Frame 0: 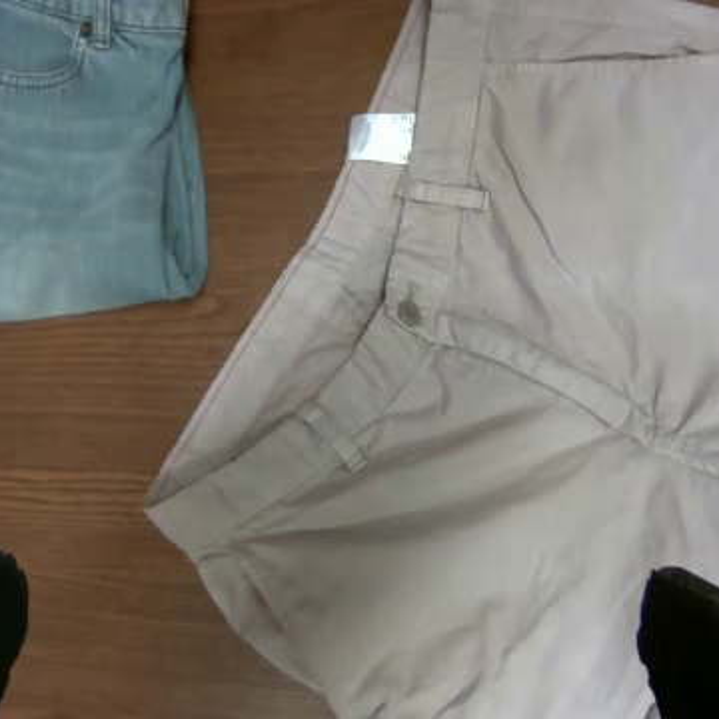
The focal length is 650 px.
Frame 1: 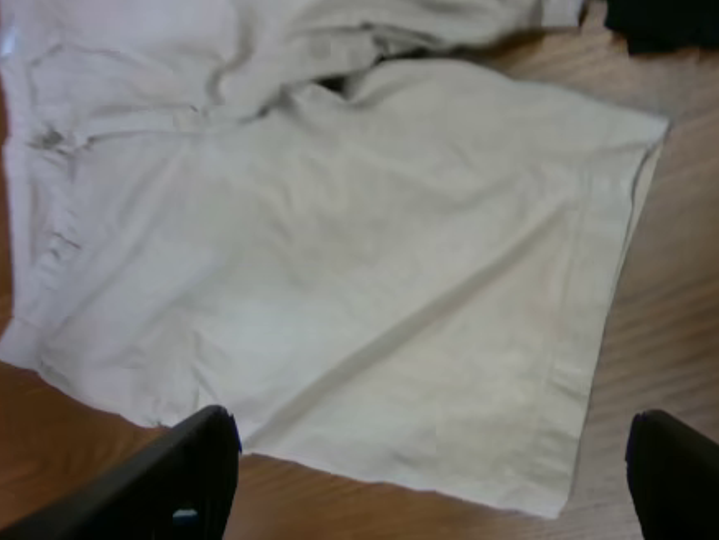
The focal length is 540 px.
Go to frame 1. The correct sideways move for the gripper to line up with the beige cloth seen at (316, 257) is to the left.
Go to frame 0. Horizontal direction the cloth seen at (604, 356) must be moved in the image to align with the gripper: left.
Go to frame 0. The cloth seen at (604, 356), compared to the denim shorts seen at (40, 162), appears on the right side in the image.
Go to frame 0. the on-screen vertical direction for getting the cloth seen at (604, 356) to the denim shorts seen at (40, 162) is up
